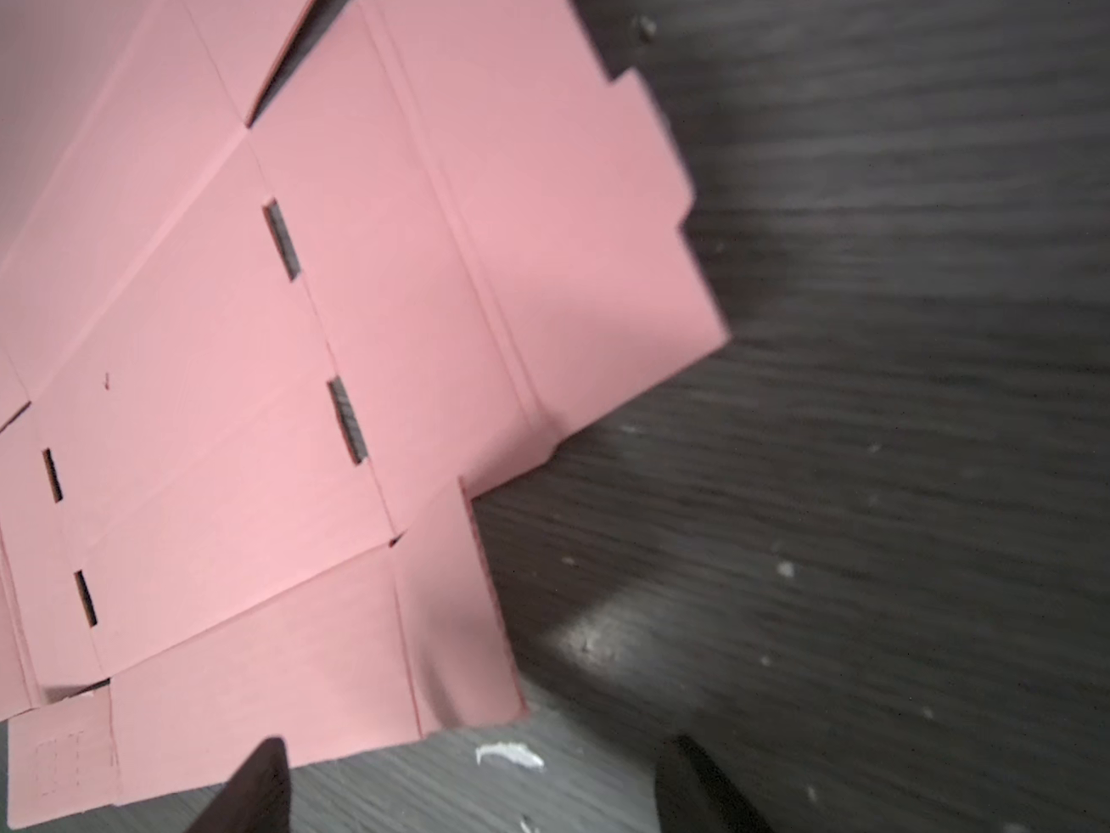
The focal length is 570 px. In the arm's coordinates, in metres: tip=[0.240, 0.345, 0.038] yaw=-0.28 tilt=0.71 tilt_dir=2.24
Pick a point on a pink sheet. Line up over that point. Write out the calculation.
Pink sheet: at (211, 560)
Spot straight below the gripper: (535, 704)
Gap right in the picture ≈ -0.099 m
Gap up in the picture ≈ 0.013 m
Picture right, in the arm's axes = (cos(yaw), sin(yaw)) = (cos(-0.28), sin(-0.28)) = (0.961, -0.276)
Picture up, in the arm's axes = (-sin(yaw), cos(yaw)) = (0.276, 0.961)
Move = gap right · picture right + gap up · picture up = -0.099 · (0.961, -0.276) + 0.013 · (0.276, 0.961) = (-0.092, 0.040) m
New position = tip + move = (0.240, 0.345) + (-0.092, 0.040) = (0.148, 0.385) m
Length of the move = √((-0.092)² + 0.040²) = 0.100 m
Lined up before the move (within 0.02 m)? 0.100 ≥ 0.02, so no
